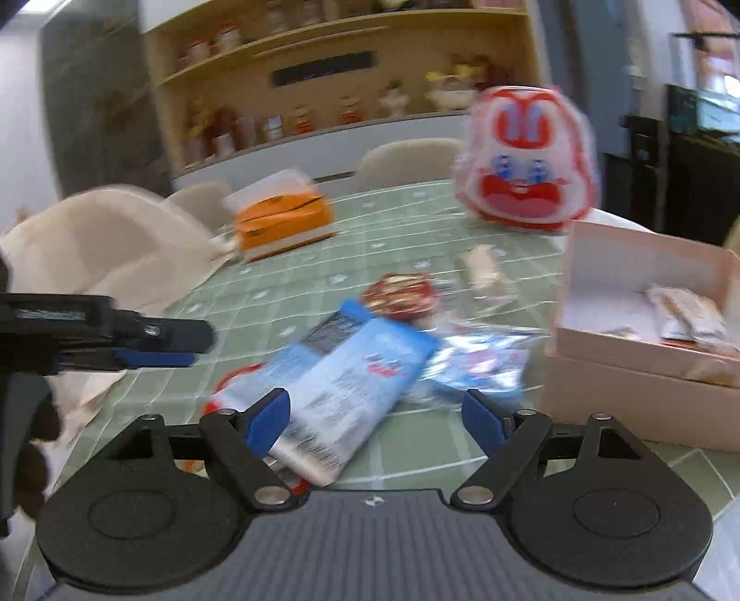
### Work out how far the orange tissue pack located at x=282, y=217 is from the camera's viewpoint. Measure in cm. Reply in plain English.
The orange tissue pack located at x=282, y=217 sits 51.2 cm from the camera.

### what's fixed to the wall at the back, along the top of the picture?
wooden shelves with ornaments

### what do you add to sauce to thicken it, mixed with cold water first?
cornstarch

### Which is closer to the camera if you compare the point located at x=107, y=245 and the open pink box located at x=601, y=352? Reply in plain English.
Of the point located at x=107, y=245 and the open pink box located at x=601, y=352, the one in front from the camera's view is the open pink box.

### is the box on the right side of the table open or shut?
It's open at the top.

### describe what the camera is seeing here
A table with a green checked cloth holds assorted packets, a pinkish box and a red and white cartoon-face item, with gripper fingers in front and shelves of ornaments behind.

